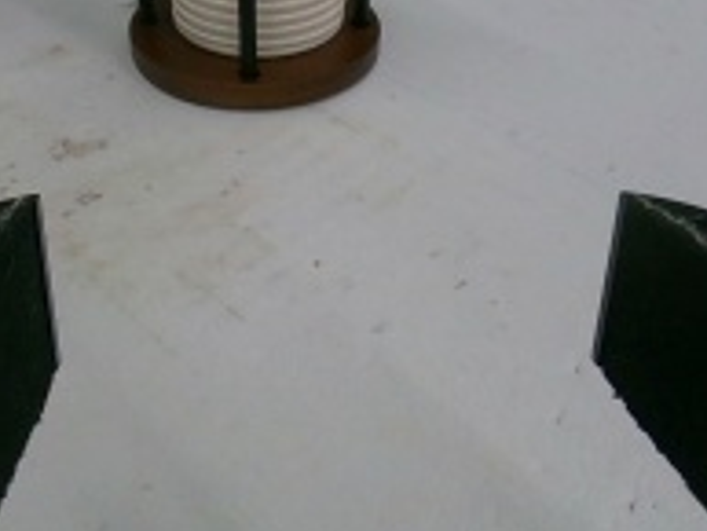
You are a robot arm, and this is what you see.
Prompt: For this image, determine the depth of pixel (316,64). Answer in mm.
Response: 318

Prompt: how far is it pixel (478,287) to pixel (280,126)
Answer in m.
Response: 0.104

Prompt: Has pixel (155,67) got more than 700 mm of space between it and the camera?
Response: No.

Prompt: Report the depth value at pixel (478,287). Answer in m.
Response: 0.249

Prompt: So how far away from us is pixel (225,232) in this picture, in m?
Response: 0.257

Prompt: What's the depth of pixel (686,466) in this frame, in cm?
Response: 9.9

